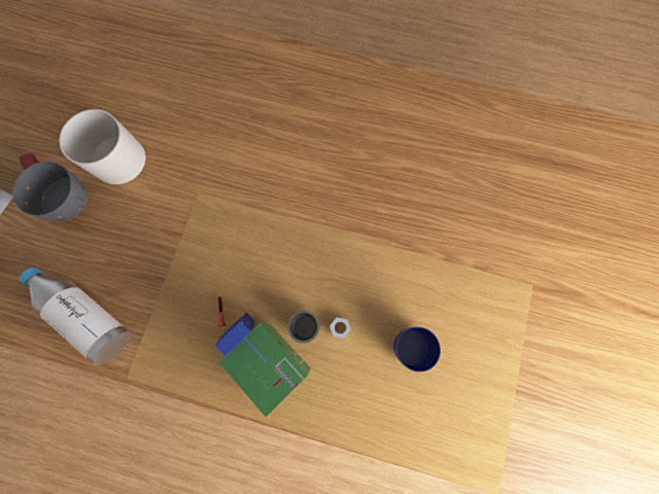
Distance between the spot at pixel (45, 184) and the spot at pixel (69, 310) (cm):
27.4 cm
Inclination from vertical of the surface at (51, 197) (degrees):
90 degrees
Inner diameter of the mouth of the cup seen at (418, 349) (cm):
6.7 cm
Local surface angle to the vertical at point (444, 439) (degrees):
90 degrees
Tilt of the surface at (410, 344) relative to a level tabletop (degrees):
0 degrees
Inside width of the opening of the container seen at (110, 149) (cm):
9.9 cm
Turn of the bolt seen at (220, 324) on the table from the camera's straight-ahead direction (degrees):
8 degrees
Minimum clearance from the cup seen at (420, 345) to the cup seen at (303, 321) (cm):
12.5 cm
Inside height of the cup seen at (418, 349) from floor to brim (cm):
5.5 cm
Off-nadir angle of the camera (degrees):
13 degrees
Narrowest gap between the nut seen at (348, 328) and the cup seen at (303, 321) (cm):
1.8 cm
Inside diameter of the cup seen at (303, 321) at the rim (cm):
4.4 cm
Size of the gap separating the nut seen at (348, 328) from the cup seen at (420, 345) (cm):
7.5 cm
